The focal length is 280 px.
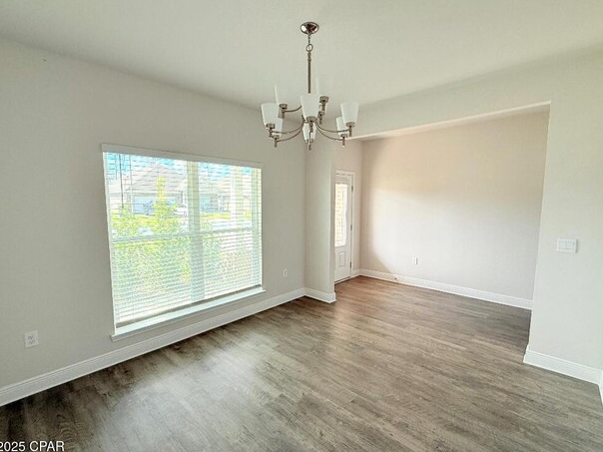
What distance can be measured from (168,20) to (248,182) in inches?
80.2

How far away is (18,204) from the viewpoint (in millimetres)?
2190

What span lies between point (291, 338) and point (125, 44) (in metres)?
3.16

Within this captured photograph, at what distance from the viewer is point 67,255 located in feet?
7.95

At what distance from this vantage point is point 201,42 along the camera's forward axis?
216cm

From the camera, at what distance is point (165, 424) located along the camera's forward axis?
6.48ft

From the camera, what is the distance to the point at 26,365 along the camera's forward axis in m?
2.26

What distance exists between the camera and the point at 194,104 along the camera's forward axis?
10.4 ft

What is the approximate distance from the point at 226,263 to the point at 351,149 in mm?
3382

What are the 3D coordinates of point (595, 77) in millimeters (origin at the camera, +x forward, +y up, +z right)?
(2348, 1236, 2447)

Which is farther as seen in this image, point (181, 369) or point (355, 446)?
point (181, 369)

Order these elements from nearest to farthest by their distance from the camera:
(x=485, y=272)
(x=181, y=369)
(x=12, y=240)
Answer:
1. (x=12, y=240)
2. (x=181, y=369)
3. (x=485, y=272)

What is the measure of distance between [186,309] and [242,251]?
978 millimetres

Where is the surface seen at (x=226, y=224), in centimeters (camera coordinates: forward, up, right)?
(356, 2, -95)

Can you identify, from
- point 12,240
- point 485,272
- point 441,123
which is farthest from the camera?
point 485,272

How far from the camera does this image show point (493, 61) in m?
2.47

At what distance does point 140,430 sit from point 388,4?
127 inches

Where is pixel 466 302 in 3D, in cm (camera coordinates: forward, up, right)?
(440, -121, 259)

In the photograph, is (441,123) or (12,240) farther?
(441,123)

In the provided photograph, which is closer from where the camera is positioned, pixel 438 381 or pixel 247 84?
pixel 438 381

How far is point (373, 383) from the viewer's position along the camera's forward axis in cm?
242

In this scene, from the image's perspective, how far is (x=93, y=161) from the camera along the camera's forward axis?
2514mm

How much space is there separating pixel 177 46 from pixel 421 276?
4975mm
